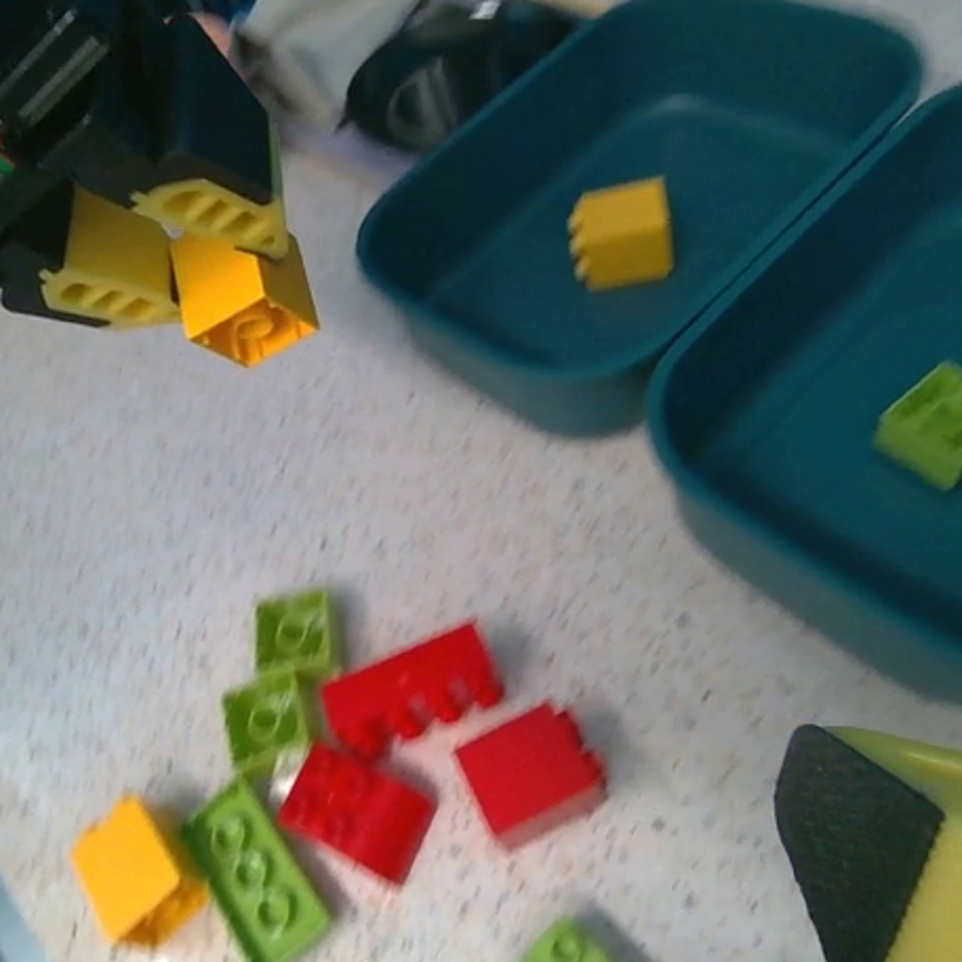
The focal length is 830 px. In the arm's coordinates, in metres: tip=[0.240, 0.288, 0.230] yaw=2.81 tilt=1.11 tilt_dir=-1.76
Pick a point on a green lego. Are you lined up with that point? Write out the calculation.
Green lego: at (276, 914)
Spot straight below the gripper: (570, 957)
Offset right in the picture ≈ -0.099 m
Offset up in the picture ≈ 0.016 m
Picture right, in the arm's axes = (cos(yaw), sin(yaw)) = (cos(2.81), sin(2.81)) = (-0.946, 0.326)
Picture up, in the arm's axes = (-sin(yaw), cos(yaw)) = (-0.326, -0.946)
Move = offset right × picture right + offset up × picture up = -0.099 × (-0.946, 0.326) + 0.016 × (-0.326, -0.946) = (0.088, -0.047) m
Target = tip + move = (0.240, 0.288) + (0.088, -0.047) = (0.328, 0.241) m
Distance to move = √(0.088² + (-0.047)²) = 0.100 m
Lined up (within 0.02 m)? 0.100 ≥ 0.02, so no
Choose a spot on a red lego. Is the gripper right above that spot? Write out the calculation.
Red lego: at (535, 777)
Spot straight below the gripper: (570, 957)
Offset right in the picture ≈ -0.002 m
Offset up in the picture ≈ 0.048 m
Picture right, in the arm's axes = (cos(yaw), sin(yaw)) = (cos(2.81), sin(2.81)) = (-0.946, 0.326)
Picture up, in the arm's axes = (-sin(yaw), cos(yaw)) = (-0.326, -0.946)
Move = offset right × picture right + offset up × picture up = -0.002 × (-0.946, 0.326) + 0.048 × (-0.326, -0.946) = (-0.014, -0.046) m
Target = tip + move = (0.240, 0.288) + (-0.014, -0.046) = (0.226, 0.242) m
Distance to move = √((-0.014)² + (-0.046)²) = 0.048 m
Lined up (within 0.02 m)? 0.048 ≥ 0.02, so no
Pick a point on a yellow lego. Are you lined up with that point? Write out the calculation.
Yellow lego: at (619, 224)
Spot straight below the gripper: (570, 957)
Offset right in the picture ≈ 0.069 m
Offset up in the picture ≈ 0.289 m
Picture right, in the arm's axes = (cos(yaw), sin(yaw)) = (cos(2.81), sin(2.81)) = (-0.946, 0.326)
Picture up, in the arm's axes = (-sin(yaw), cos(yaw)) = (-0.326, -0.946)
Move = offset right × picture right + offset up × picture up = 0.069 × (-0.946, 0.326) + 0.289 × (-0.326, -0.946) = (-0.159, -0.251) m
Target = tip + move = (0.240, 0.288) + (-0.159, -0.251) = (0.081, 0.037) m
Distance to move = √((-0.159)² + (-0.251)²) = 0.297 m
Lined up (within 0.02 m)? 0.297 ≥ 0.02, so no
